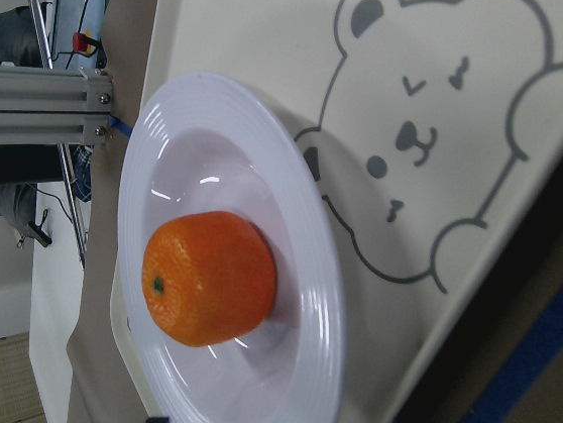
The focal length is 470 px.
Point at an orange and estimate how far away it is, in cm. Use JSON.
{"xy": [210, 269], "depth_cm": 22.4}
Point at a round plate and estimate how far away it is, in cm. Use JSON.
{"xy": [207, 150], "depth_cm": 26.5}
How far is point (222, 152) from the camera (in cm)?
25.9
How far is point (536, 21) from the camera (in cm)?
13.9
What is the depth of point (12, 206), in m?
1.31
